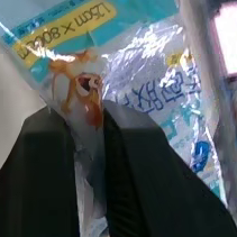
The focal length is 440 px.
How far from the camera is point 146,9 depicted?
110 mm

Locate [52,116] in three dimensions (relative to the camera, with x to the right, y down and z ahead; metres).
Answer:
(-0.013, 0.000, 0.088)

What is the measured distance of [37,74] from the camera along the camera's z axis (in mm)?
89

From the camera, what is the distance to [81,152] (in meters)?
0.09

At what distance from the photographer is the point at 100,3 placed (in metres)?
0.10

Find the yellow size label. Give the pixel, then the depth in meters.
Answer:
(69,27), 0.095 meters

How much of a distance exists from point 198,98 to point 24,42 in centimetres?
5.4

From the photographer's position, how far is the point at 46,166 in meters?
0.07

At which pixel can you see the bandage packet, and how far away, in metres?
[135, 65], 0.105 metres

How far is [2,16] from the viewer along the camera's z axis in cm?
8.9

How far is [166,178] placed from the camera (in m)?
0.07

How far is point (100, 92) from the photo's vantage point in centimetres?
9.5

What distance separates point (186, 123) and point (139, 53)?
25mm

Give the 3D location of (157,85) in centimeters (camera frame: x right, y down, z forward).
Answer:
(0.9, -0.8, 11.1)
